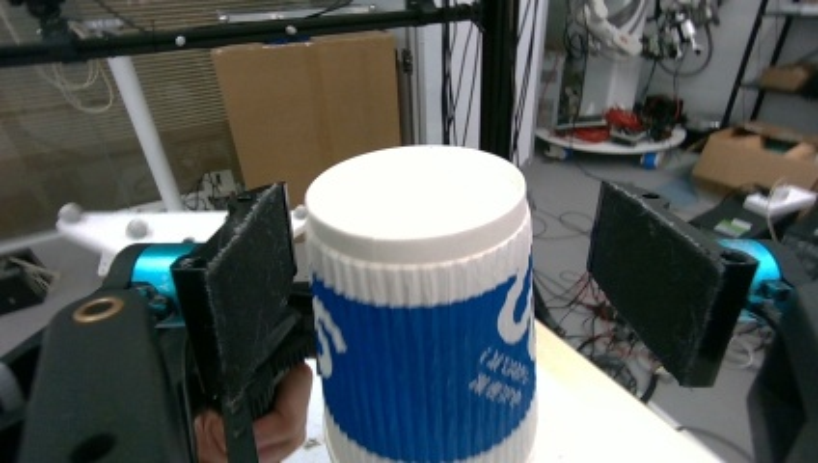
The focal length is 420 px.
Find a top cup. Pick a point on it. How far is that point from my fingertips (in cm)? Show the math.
Where the fingertips would meet: at (442, 262), depth ≈ 11.2 cm
Top cup: at (425, 319), depth ≈ 9.3 cm
Forward = object depth - fingertip depth = 9.3 - 11.2 = -1.9 cm
Right of the fingertips ≈ -0.5 cm
Down from the fingertips ≈ 1.1 cm
Distance = sqrt(forward^2 + right^2 + down^2) = sqrt((-1.9)^2 + (-0.5)^2 + 1.1^2) = 2.3 cm
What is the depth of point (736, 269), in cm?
6.8
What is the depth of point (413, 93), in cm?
188.8
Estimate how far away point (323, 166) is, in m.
1.846
